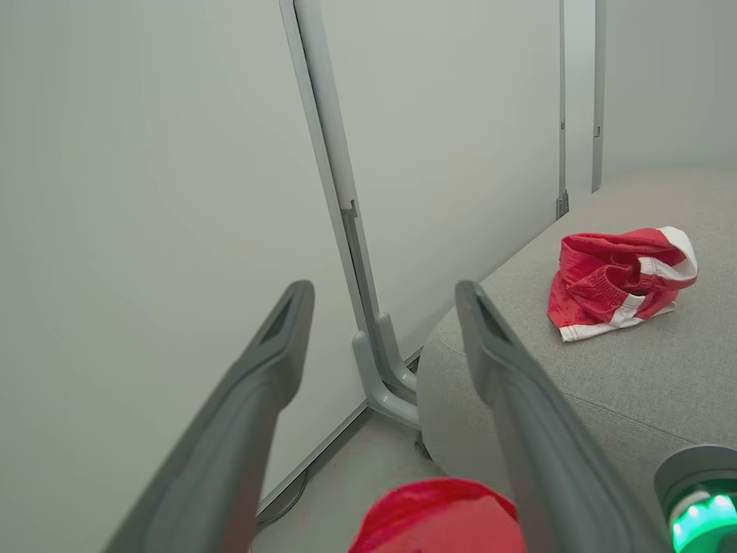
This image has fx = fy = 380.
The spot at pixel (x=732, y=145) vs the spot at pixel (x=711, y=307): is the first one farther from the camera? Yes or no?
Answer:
yes
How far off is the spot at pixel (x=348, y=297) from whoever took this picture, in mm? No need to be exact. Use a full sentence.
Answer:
The camera is separated from the spot at pixel (x=348, y=297) by 748 mm.
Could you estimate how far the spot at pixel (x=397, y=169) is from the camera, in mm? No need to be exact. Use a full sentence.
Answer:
As far as I can tell, the spot at pixel (x=397, y=169) is 783 mm from the camera.
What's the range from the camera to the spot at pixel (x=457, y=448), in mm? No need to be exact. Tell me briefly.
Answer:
The spot at pixel (x=457, y=448) sits 538 mm from the camera.
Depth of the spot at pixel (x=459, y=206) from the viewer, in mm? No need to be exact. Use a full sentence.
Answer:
The camera is separated from the spot at pixel (x=459, y=206) by 974 mm.
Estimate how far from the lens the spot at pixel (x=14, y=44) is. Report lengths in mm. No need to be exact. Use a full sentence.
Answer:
The camera is separated from the spot at pixel (x=14, y=44) by 364 mm.
